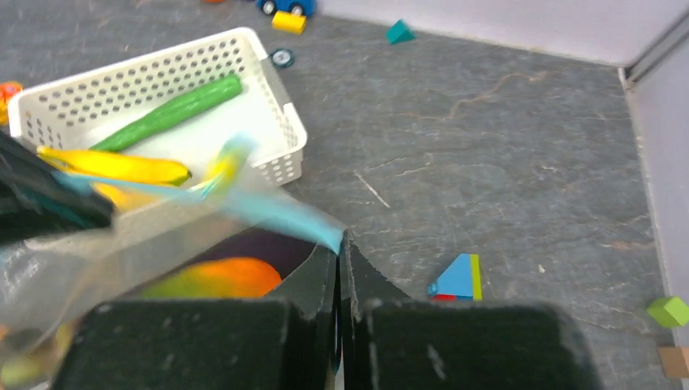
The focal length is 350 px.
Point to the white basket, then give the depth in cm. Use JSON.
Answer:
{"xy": [269, 73], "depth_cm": 42.9}

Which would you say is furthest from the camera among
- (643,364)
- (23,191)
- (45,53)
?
(45,53)

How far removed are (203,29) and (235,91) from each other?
6.38 inches

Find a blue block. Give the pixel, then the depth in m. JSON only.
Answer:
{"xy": [457, 279], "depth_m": 0.385}

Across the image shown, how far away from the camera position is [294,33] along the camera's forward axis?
57.8 cm

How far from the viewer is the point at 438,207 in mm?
455

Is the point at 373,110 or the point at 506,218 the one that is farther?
the point at 373,110

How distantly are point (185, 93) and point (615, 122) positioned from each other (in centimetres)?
63.3

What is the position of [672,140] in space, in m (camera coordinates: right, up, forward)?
(0.472, 0.079, 0.499)

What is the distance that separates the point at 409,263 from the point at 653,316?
288 millimetres

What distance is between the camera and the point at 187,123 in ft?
1.61

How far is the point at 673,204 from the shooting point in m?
0.47

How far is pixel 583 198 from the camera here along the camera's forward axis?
46.9 centimetres

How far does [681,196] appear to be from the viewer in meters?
0.47

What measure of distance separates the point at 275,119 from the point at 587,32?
0.52 meters

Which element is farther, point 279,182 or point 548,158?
point 548,158

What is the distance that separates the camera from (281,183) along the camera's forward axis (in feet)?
1.48

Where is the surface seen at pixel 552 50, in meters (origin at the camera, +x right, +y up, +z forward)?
(0.360, 0.249, 0.597)

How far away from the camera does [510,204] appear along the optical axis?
1.512 ft

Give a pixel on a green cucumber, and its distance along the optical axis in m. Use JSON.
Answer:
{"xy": [166, 110], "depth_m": 0.472}
